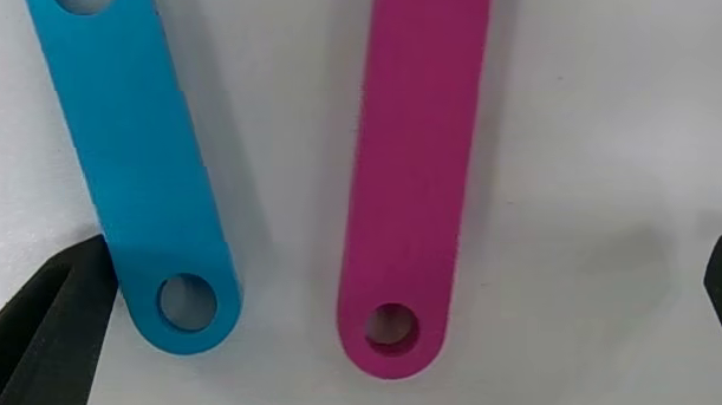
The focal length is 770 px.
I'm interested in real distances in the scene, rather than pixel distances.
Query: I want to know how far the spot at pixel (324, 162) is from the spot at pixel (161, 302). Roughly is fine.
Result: about 4 centimeters
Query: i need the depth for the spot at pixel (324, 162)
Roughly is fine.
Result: about 13 centimeters
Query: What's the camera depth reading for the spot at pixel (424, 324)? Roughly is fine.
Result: about 12 centimeters
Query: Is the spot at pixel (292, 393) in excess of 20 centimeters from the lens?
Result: no
